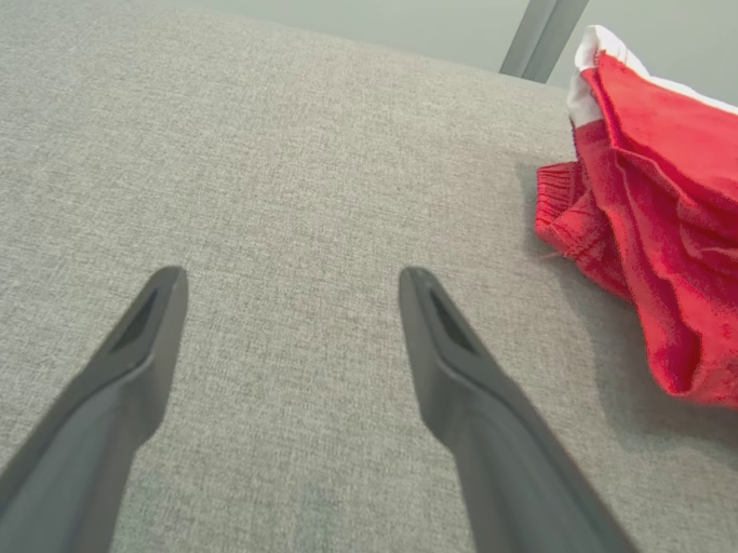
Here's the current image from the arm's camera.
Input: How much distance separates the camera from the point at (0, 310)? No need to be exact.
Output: around 16 centimeters
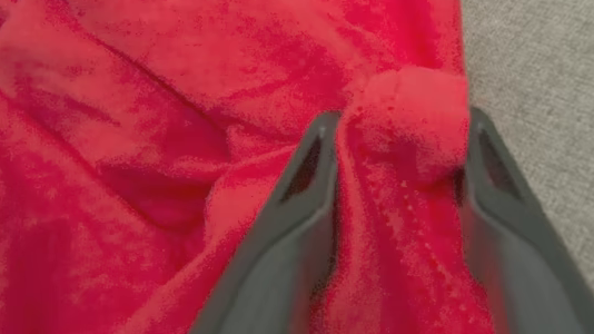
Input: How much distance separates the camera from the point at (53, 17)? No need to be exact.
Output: around 13 centimeters
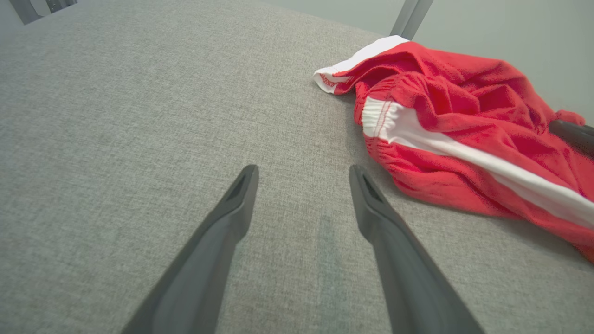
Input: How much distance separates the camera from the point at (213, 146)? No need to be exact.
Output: around 14 centimeters
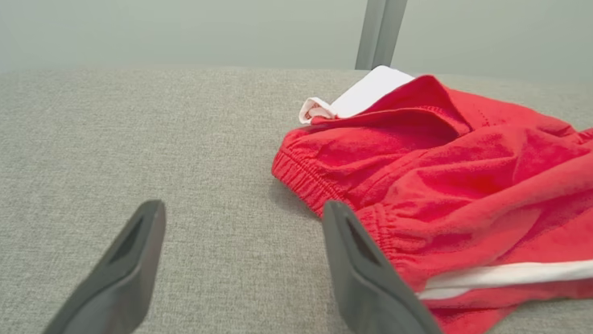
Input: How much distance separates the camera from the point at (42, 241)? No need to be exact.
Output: around 20 centimeters
